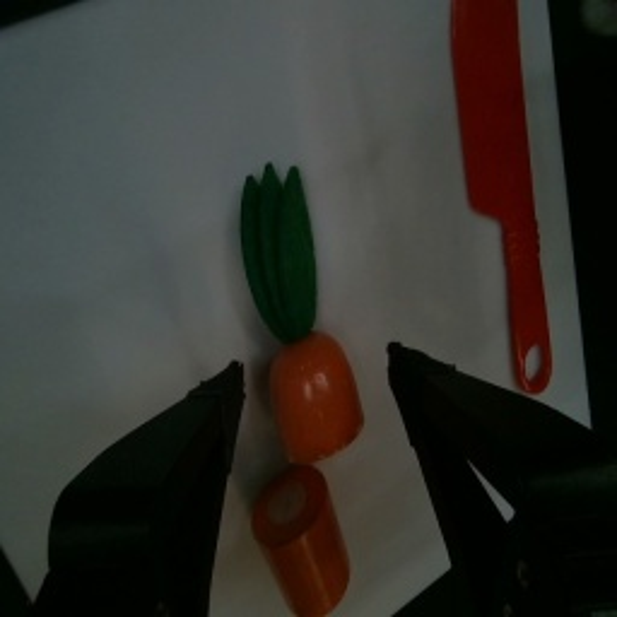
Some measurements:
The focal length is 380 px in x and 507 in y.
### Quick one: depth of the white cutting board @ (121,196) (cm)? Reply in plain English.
Relative to the camera, the white cutting board @ (121,196) sits at a depth of 15.6 cm.

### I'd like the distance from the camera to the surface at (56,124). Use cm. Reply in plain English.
The distance from the camera to the surface at (56,124) is 14.8 cm.

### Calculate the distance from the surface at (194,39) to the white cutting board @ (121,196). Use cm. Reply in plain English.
The direct distance between the surface at (194,39) and the white cutting board @ (121,196) works out to 5.8 cm.

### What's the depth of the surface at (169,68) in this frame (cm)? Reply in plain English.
Measured from the camera, the surface at (169,68) is 15.6 cm away.

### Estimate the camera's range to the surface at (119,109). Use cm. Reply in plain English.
The surface at (119,109) appears at a camera distance of 15.3 cm.

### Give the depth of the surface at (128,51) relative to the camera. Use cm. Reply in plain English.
In camera coordinates, the surface at (128,51) has a depth of 15.2 cm.

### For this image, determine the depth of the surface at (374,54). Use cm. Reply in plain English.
The surface at (374,54) appears at a camera distance of 17.9 cm.

